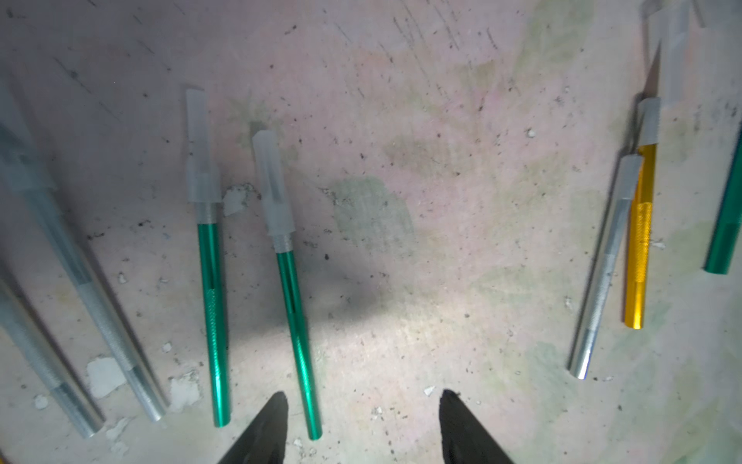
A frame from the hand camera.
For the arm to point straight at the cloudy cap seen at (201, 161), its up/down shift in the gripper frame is 2.8 inches up.
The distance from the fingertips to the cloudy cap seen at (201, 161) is 4.1 inches.
